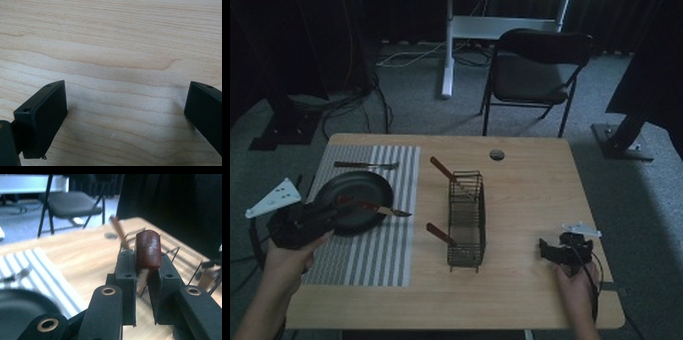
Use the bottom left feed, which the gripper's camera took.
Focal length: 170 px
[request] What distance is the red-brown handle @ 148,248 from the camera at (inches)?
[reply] 3.3in
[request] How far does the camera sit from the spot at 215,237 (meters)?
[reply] 1.268m
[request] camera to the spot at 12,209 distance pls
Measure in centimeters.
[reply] 195.3cm
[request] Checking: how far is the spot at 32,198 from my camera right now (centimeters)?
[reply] 219.6cm
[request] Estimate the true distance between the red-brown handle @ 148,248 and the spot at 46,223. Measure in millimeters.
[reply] 1849mm
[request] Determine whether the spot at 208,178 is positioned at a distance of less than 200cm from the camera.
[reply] yes
